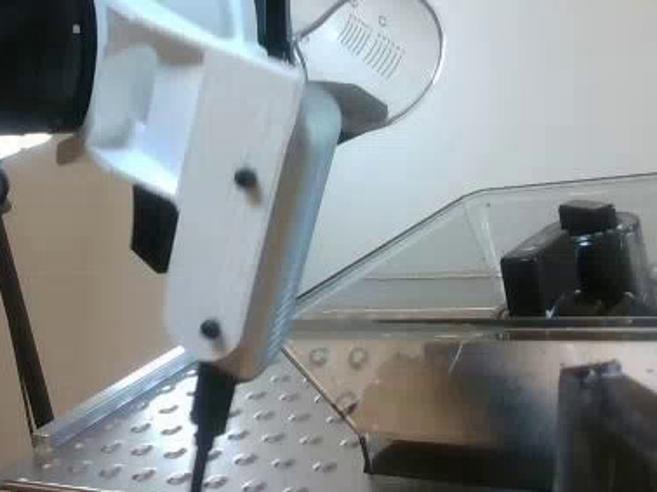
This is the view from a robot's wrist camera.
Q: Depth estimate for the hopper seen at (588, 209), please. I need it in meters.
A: 0.378 m.
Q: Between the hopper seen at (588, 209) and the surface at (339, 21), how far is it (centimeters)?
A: 11.1 cm.
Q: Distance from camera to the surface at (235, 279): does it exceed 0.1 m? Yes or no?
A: Yes.
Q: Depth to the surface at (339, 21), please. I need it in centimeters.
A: 34.3 cm.
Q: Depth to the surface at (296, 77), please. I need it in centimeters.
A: 24.8 cm.
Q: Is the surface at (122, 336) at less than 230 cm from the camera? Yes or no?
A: Yes.
